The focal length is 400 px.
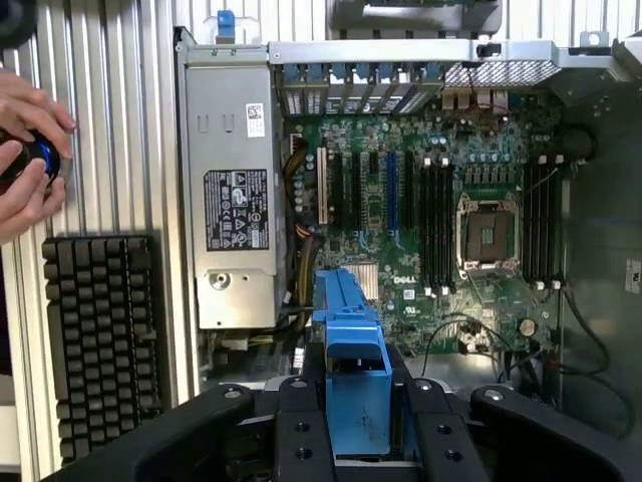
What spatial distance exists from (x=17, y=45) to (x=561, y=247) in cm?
69.2

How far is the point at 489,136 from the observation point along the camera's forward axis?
1.522ft

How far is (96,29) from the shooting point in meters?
0.46

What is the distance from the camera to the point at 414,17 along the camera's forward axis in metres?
0.47

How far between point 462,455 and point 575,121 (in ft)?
1.59

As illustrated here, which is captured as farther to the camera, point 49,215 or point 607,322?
point 49,215

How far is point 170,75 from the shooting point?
1.525 ft

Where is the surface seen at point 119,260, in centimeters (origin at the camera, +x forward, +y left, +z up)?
(44.8, 22.9, -1.7)

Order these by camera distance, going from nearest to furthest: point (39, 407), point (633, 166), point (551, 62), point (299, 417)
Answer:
point (299, 417)
point (551, 62)
point (633, 166)
point (39, 407)

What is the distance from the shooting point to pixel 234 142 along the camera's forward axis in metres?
0.31

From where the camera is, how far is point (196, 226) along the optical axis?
316 millimetres

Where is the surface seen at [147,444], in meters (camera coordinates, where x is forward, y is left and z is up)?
(0.081, 0.036, -0.041)

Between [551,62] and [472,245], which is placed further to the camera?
[472,245]

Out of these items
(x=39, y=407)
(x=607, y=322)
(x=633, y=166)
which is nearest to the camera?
(x=633, y=166)

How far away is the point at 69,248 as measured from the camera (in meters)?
0.45

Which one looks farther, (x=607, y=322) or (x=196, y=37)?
(x=196, y=37)

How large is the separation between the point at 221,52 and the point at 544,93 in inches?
14.35

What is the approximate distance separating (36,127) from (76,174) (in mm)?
65

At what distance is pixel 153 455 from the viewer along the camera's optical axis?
7.9 centimetres

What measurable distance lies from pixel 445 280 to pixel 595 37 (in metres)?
0.27

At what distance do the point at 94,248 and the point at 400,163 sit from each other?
0.37 meters

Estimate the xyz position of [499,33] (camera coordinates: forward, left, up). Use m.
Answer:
(0.475, -0.217, 0.257)

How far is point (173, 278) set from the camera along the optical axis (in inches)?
19.22
